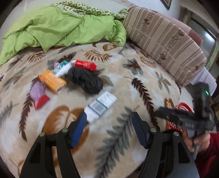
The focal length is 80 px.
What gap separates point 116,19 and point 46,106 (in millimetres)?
895

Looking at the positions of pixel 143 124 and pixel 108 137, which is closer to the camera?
pixel 143 124

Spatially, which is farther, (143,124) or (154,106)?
(154,106)

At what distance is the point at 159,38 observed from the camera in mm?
452

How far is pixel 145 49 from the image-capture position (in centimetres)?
61.7

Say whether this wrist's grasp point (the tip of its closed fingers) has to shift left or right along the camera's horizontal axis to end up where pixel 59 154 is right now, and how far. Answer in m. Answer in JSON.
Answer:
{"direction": "left", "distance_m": 0.038}

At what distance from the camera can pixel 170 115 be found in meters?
0.140

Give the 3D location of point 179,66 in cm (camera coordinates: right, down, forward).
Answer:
(47.2, -16.6, 40.1)

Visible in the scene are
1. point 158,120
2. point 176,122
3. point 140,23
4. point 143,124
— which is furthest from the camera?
point 140,23

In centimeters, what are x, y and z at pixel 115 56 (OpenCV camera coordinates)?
(3.5, -19.9, 44.8)

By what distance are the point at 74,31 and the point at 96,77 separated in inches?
18.29

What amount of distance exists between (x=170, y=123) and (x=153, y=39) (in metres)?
0.587

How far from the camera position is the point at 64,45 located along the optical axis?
0.421 metres

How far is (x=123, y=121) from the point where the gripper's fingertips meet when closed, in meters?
0.091

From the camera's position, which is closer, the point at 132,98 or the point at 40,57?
the point at 132,98

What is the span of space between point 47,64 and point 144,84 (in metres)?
0.433

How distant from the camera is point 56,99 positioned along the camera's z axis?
20.0 centimetres

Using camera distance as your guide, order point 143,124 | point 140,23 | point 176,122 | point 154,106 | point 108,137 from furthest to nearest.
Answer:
point 140,23
point 154,106
point 108,137
point 176,122
point 143,124

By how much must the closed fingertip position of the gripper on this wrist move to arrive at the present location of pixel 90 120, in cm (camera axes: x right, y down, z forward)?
(-4.0, 2.6, 3.6)

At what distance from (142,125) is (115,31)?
76.6 cm

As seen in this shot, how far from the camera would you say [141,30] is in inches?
20.45

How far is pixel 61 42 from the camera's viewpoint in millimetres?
399

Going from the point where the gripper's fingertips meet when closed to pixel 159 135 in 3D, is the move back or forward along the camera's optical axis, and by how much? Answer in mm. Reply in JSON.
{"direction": "back", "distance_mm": 67}

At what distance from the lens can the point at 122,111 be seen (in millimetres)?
223

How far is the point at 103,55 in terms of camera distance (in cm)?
42.4

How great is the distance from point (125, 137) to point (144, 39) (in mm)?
705

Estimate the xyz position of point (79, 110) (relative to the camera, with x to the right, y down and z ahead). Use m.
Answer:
(-0.073, 0.049, 0.198)
